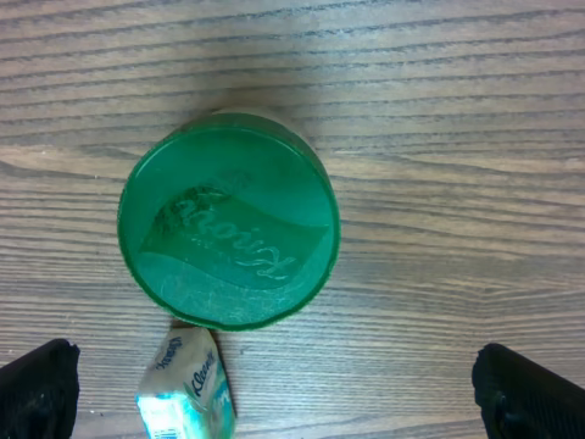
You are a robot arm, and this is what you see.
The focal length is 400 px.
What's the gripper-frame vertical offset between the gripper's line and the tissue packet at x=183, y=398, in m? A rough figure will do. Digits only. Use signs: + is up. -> -0.07
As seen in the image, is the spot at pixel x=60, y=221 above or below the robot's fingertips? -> above
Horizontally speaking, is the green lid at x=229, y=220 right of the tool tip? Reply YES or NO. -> NO
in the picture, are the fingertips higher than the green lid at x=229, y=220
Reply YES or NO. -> NO
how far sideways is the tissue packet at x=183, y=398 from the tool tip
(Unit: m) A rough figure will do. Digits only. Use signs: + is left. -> +0.05
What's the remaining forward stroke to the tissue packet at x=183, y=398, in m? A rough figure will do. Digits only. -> 0.05
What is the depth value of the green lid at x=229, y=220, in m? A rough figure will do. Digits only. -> 0.11
